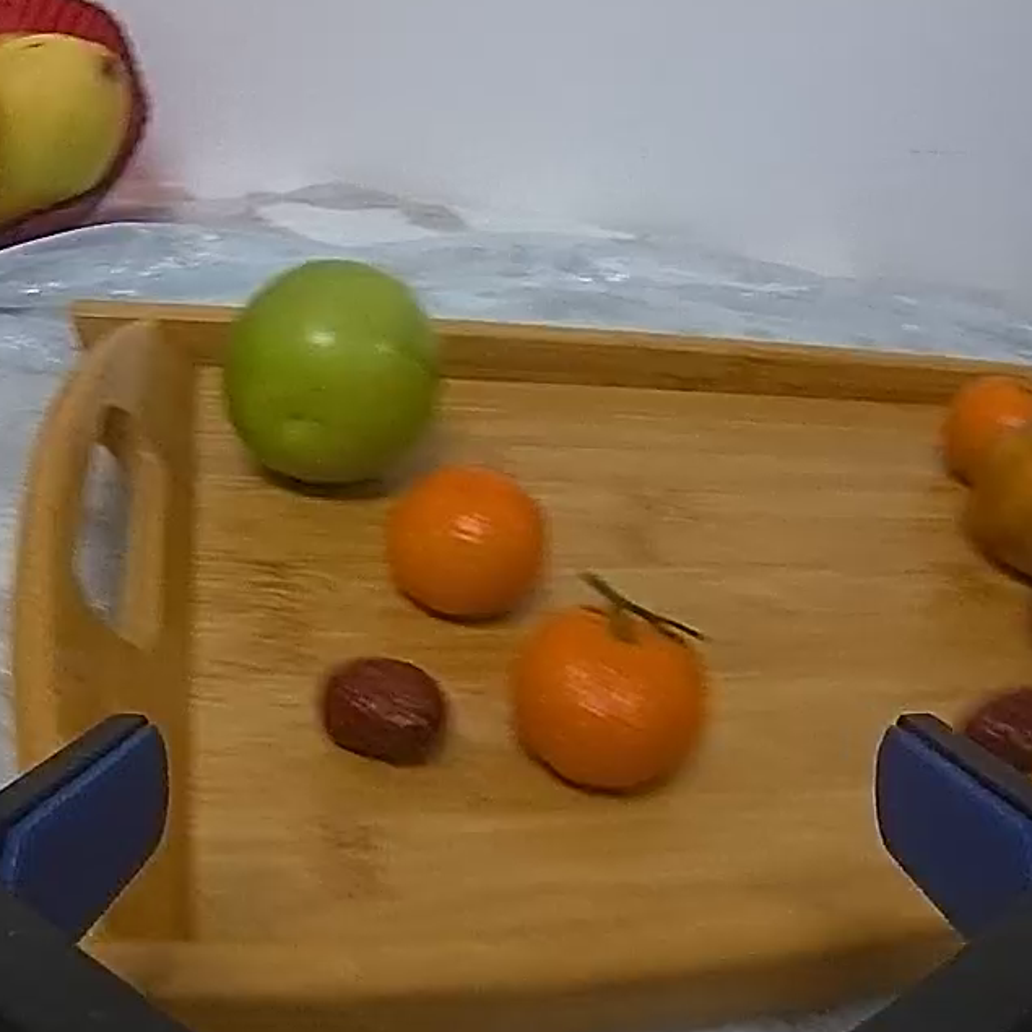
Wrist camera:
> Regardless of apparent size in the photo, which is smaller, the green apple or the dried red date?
The dried red date
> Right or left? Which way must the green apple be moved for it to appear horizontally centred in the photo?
Right
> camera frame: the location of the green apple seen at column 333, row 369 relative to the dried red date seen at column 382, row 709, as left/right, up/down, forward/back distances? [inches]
0.8 inches left; 2.7 inches up; 2.7 inches forward
